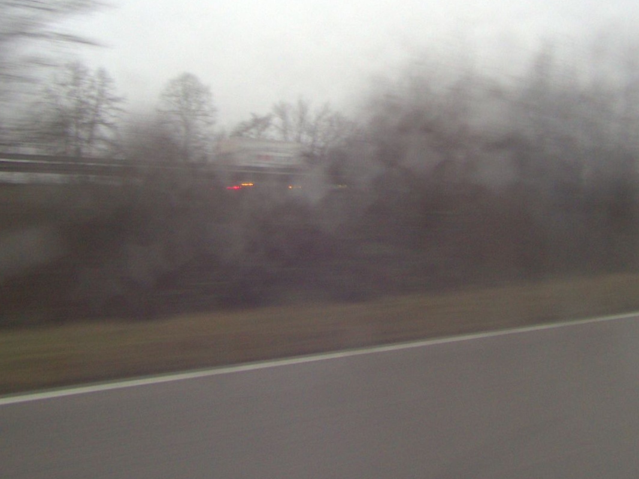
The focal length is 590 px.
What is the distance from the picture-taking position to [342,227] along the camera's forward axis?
12.2 metres

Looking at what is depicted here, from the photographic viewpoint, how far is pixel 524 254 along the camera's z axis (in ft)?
46.7

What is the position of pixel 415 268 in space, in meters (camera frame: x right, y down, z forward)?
(1.96, 0.55, 12.06)

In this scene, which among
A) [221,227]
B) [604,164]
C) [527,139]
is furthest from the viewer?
[604,164]

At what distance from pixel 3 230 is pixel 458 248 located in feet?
31.0

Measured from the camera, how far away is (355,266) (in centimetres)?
1125

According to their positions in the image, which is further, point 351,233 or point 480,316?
point 351,233

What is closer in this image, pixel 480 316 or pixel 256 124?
pixel 480 316

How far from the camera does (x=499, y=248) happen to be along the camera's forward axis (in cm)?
1380

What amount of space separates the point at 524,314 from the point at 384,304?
80.5 inches

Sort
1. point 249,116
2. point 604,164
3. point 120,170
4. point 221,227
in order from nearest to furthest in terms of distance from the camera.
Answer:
point 120,170
point 221,227
point 249,116
point 604,164

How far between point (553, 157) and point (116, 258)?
35.8 feet

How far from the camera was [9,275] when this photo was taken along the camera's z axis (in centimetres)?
873

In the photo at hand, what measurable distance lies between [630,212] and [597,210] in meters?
2.71

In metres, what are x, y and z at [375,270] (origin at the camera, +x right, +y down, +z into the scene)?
(1.06, 0.56, 11.25)

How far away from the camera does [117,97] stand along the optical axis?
14.0 meters

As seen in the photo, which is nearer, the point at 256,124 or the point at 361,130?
the point at 256,124

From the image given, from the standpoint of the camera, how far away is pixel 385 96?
14.0 metres

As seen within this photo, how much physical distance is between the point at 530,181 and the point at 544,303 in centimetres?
656

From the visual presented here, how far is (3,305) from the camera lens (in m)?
8.46

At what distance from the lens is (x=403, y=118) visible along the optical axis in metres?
14.0

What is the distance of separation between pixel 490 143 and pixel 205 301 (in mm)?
8028

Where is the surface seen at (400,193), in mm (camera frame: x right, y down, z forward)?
(1843, -1015, 13477)
